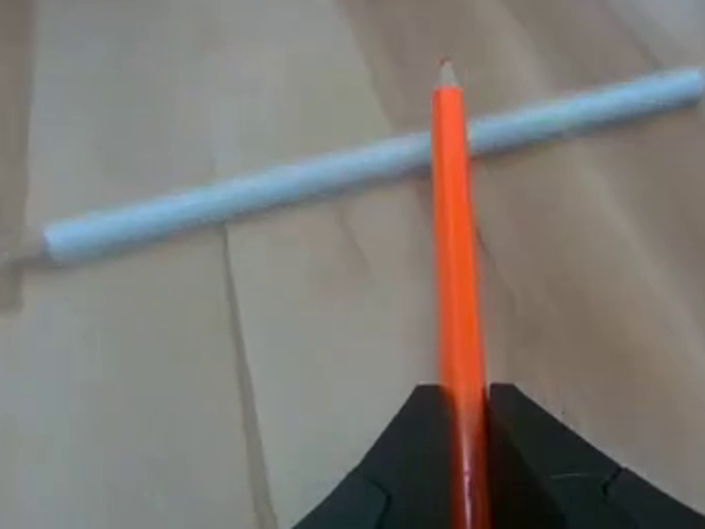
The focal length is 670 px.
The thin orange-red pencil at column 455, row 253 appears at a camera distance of 12.4cm.
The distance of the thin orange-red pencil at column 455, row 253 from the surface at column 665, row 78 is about 8.7cm.
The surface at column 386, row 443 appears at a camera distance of 8.1cm.
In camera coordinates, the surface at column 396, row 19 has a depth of 19.6cm.
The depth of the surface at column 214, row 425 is 12.3cm.
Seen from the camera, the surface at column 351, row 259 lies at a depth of 14.4cm.
